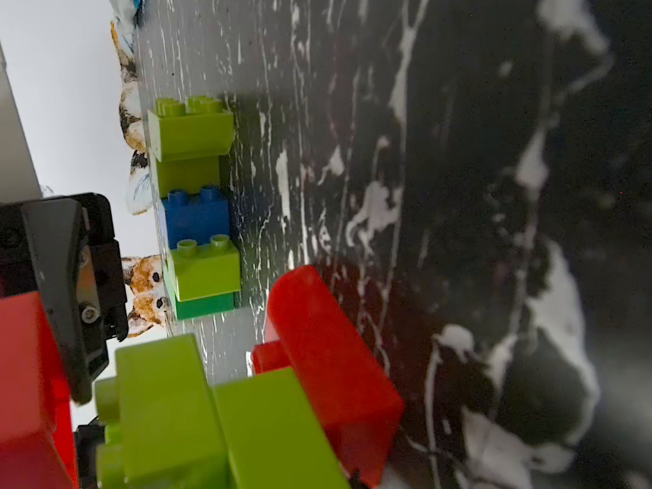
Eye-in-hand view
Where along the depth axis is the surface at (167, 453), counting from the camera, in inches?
2.9 in

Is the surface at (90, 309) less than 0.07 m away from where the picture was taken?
Nope

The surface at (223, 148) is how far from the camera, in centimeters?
18.9 cm

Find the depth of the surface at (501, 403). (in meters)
0.070 m

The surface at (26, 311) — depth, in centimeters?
8.4 cm

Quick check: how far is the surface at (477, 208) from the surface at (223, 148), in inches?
5.6 in

